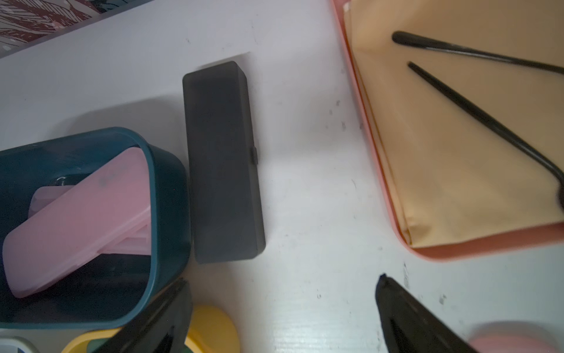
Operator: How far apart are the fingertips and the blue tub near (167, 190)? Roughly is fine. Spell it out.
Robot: Fourteen centimetres.
